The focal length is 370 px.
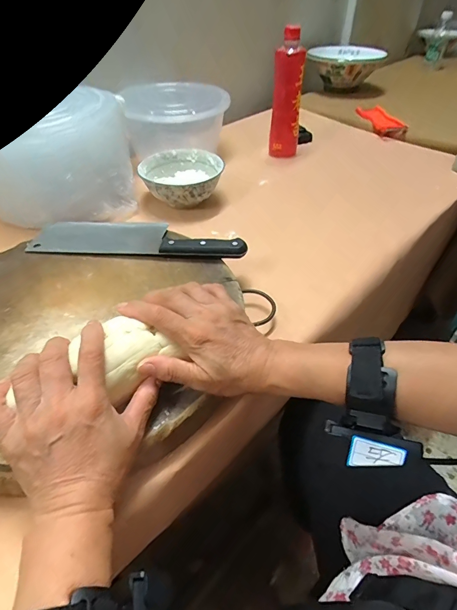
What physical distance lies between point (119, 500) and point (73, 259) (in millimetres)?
300

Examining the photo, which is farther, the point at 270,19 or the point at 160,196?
the point at 270,19

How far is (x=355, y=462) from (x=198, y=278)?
0.868 ft

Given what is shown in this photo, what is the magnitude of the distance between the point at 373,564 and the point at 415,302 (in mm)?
749

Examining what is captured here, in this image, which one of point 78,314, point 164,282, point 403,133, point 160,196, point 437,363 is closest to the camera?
point 437,363

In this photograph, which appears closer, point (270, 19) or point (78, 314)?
point (78, 314)

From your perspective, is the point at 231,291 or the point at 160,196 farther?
the point at 160,196

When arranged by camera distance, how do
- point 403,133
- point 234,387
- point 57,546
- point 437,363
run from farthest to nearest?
point 403,133
point 234,387
point 437,363
point 57,546

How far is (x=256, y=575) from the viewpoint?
2.787ft

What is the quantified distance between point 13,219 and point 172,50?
1.006 meters

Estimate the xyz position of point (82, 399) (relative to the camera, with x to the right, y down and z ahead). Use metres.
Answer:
(-0.104, 0.067, 0.262)

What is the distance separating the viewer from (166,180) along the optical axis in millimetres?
694

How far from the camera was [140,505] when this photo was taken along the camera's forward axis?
310mm

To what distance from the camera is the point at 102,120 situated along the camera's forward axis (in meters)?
0.571

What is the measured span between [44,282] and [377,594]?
0.456 meters

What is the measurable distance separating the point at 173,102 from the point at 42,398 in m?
0.706

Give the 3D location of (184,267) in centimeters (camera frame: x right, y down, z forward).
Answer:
(-5.6, -4.7, 46.6)

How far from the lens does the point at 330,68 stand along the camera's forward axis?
1.070 m

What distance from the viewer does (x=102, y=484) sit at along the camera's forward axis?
0.254 meters

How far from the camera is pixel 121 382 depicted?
0.300m

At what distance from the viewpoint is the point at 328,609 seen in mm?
275

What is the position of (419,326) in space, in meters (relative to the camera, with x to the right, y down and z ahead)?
(0.512, 0.056, 0.987)

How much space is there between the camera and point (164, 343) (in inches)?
12.49
